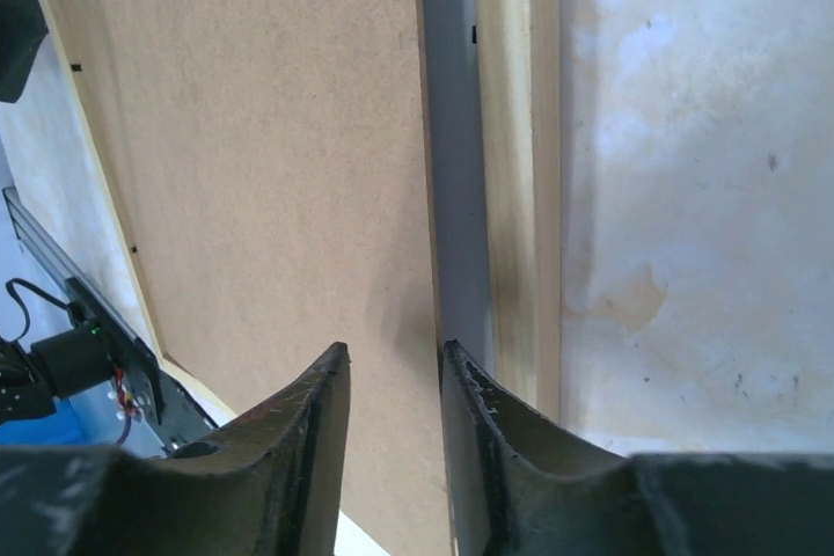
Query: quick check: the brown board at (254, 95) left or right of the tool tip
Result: Left.
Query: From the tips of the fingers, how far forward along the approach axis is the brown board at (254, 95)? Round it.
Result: Roughly 11 cm.
